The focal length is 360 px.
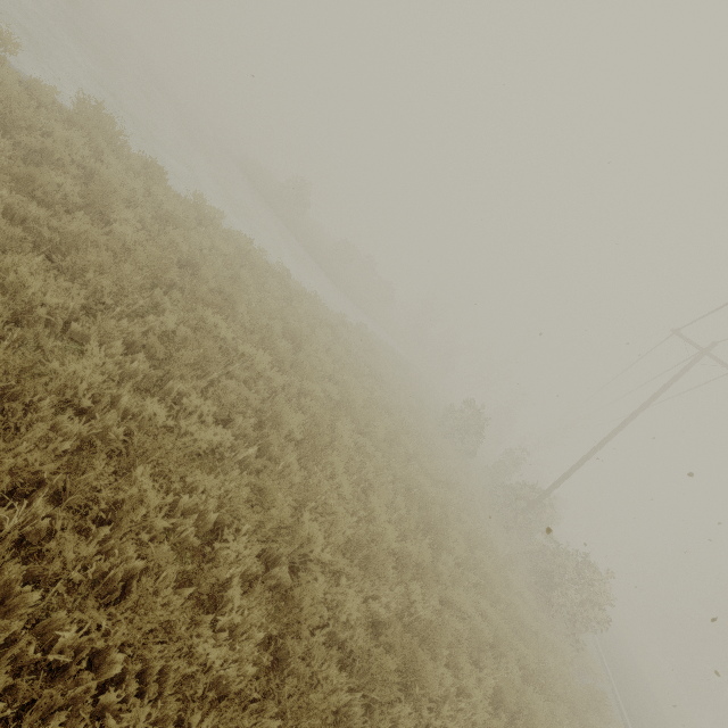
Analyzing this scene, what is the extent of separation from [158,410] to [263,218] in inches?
728

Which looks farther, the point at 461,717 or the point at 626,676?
the point at 626,676

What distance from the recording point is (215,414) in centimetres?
548

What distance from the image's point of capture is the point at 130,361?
4.75m

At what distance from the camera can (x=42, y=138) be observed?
19.5 ft

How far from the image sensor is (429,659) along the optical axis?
18.2ft

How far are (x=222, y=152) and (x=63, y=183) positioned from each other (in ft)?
66.6

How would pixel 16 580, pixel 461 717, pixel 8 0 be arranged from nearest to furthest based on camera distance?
pixel 16 580, pixel 461 717, pixel 8 0

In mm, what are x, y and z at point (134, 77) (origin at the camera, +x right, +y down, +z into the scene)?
(-10242, -12784, 16266)

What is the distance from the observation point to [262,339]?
7.65 metres

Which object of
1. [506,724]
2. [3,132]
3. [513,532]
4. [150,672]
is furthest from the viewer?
[513,532]

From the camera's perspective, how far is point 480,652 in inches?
270

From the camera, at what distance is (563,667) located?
9.97 meters

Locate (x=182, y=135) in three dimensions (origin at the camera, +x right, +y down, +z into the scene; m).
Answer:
(-8.42, -10.58, 16.89)

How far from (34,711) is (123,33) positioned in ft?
101

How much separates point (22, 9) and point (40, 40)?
1444 mm

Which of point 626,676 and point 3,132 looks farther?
point 626,676

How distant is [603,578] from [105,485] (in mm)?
16769

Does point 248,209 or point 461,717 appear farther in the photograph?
point 248,209

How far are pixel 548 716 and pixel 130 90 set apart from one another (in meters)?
23.5

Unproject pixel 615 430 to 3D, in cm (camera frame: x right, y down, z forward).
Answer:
(1120, 296, 1619)

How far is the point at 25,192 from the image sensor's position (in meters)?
5.03
